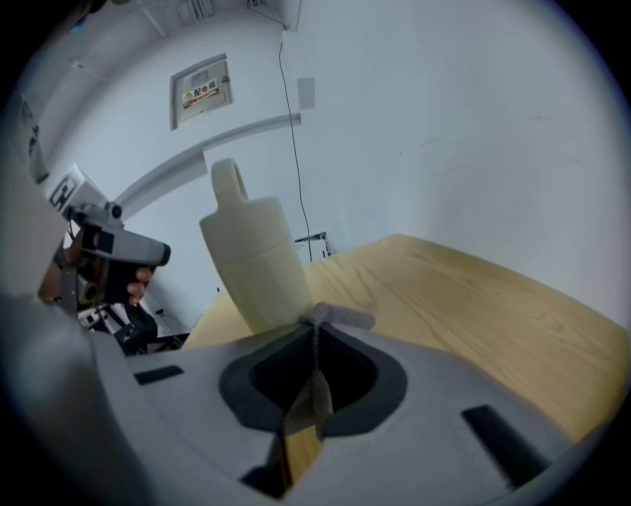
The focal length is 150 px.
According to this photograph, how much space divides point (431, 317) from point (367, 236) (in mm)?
576

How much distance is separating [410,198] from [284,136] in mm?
850

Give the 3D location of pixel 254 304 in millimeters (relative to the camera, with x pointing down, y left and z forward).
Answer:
(34, 39, 91)

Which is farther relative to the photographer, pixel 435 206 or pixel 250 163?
pixel 250 163

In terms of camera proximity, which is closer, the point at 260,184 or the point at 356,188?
the point at 356,188

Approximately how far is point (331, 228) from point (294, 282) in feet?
3.11

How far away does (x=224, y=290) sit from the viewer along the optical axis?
395 millimetres

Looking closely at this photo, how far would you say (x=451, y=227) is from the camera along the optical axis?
10.52 inches

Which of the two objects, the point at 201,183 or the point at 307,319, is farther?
the point at 201,183

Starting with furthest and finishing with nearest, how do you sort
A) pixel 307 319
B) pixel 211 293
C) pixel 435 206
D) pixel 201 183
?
pixel 211 293, pixel 201 183, pixel 435 206, pixel 307 319

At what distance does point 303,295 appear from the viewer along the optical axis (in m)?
0.12

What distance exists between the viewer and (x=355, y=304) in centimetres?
22.6

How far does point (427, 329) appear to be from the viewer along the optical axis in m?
0.14

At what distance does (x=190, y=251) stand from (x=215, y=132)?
2.800 feet

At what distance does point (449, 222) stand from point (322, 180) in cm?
80.1

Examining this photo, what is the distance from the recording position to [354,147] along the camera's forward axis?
20.72 inches

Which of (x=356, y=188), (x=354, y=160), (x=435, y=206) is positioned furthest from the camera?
(x=356, y=188)

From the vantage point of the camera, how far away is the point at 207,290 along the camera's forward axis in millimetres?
1069

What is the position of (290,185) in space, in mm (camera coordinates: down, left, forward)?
(-427, 157, 889)

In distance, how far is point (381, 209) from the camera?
51.9 centimetres

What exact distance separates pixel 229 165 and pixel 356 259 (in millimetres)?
342

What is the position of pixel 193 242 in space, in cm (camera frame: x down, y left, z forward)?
(-7.9, 91.5, 95.1)

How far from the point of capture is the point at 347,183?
0.71 metres
